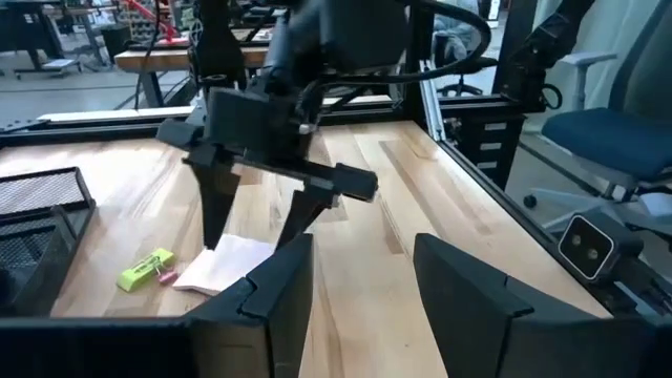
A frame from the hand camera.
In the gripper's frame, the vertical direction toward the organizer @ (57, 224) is down.
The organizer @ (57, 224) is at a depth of 315 mm.
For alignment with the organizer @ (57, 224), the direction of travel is left.
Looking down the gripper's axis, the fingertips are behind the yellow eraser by 165 mm.
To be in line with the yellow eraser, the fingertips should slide 193 mm left.
